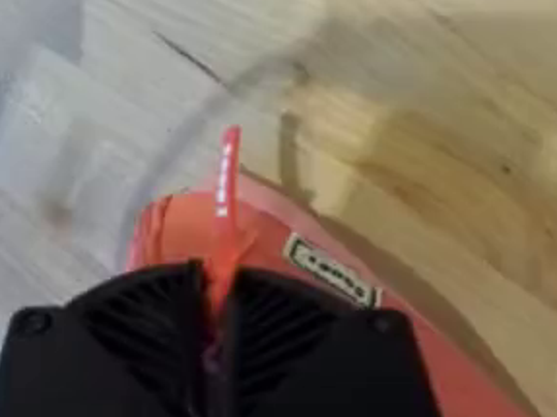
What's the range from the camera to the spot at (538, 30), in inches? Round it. Looks like 10 in.
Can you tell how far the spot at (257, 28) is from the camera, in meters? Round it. The camera is 0.27 m from the spot at (257, 28).
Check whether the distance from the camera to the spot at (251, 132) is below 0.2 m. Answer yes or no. no
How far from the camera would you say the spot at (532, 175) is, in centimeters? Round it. 27 cm, roughly.
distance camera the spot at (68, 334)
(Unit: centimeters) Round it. Roughly 16 cm from the viewpoint.
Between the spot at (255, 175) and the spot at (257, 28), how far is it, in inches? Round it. Approximately 2 in.
